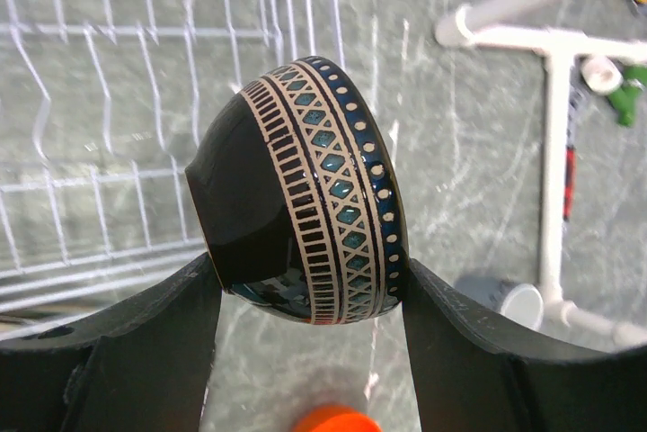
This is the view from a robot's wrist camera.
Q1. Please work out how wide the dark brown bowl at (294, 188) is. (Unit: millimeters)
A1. 65 millimeters

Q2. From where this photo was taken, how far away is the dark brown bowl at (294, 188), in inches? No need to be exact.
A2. 4 inches

